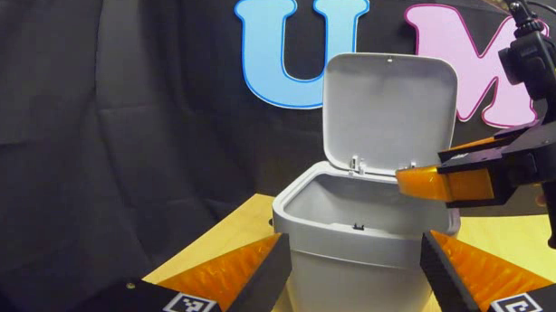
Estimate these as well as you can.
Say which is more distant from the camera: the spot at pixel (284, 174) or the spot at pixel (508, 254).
the spot at pixel (284, 174)
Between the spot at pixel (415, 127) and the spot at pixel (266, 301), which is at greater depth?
the spot at pixel (415, 127)
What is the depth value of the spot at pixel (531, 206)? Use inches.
23.1in
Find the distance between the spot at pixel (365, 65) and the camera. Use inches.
14.4in
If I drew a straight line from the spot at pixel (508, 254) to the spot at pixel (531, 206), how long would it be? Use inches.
9.0in
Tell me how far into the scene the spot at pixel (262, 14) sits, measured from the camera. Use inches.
24.3in
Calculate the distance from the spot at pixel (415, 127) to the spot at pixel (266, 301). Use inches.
13.7in
